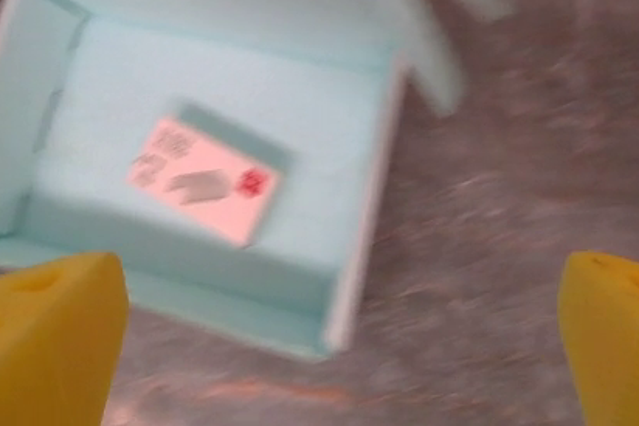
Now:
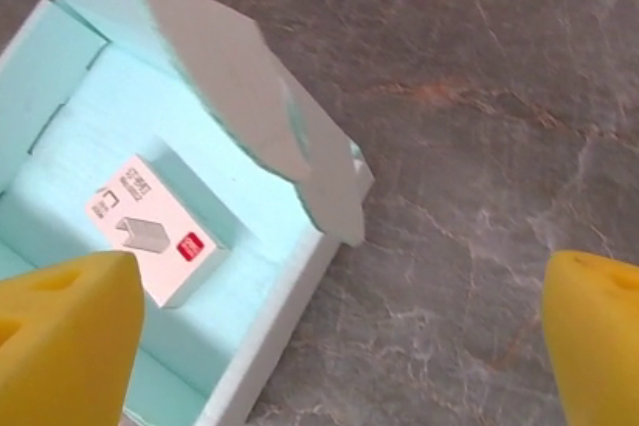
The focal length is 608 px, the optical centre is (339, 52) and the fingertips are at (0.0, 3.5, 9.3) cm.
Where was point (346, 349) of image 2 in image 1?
[423, 229]
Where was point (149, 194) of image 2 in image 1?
[192, 147]
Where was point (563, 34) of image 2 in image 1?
out of view
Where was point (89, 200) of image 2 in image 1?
[127, 174]
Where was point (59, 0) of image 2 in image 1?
out of view
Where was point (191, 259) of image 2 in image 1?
[256, 194]
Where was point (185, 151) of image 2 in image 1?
[209, 99]
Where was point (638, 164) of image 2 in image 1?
out of view
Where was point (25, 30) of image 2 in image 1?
[3, 22]
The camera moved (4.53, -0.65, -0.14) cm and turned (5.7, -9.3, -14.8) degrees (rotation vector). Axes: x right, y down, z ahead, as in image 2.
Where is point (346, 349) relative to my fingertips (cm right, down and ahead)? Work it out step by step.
Same point in image 1: (423, 229)
Lens distortion: small
Corrected for the turn = (423, 229) rotated by (-5.7, 9.3, 14.8) degrees = (470, 333)
Shift in x = 470 − 346 = 124 px
Pixels from centre = 470 − 339 = 131 px
Depth = (focal length × move right − pixels from centre × move ahead) ÷ shift = (608 × 4.53 − 131 × (-0.14)) ÷ 124 = (2754.24 − (-18.34)) ÷ 124 = 2772.58 ÷ 124 = 22.4 cm
Right of the camera = (x − centre x) × depth ÷ focal length = (346 − 339) × 22.4 ÷ 608 = 0.3 cm
Down from the camera = (y − centre y) × depth ÷ focal length = (349 − 52) × 22.4 ÷ 608 = 10.9 cm
Offset = (right, down, depth) − fingertips = (0.3, 10.9, 22.4) − (0.0, 3.5, 9.3) = (0.3, 7.4, 13.1) cm
Would the fingertips close on that exact spot? no
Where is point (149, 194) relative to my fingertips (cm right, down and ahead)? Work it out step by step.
Same point in image 1: (192, 147)
Lens distortion: small
Corrected for the turn = (192, 147) rotated by (-5.7, 9.3, 14.8) degrees = (264, 178)
Shift in x = 264 − 149 = 115 px
Pixels from centre = 264 − 339 = -75 px
Depth = (focal length × move right − pixels from centre × move ahead) ÷ shift = (608 × 4.53 − (-75) × (-0.14)) ÷ 115 = (2754.24 − 10.5) ÷ 115 = 2743.74 ÷ 115 = 23.9 cm
Right of the camera = (x − centre x) × depth ÷ focal length = (149 − 339) × 23.9 ÷ 608 = -7.5 cm
Down from the camera = (y − centre y) × depth ÷ focal length = (194 − 52) × 23.9 ÷ 608 = 5.6 cm
Offset = (right, down, depth) − fingertips = (-7.5, 5.6, 23.9) − (0.0, 3.5, 9.3) = (-7.5, 2.1, 14.6) cm
Would the fingertips close on that exact spot? no
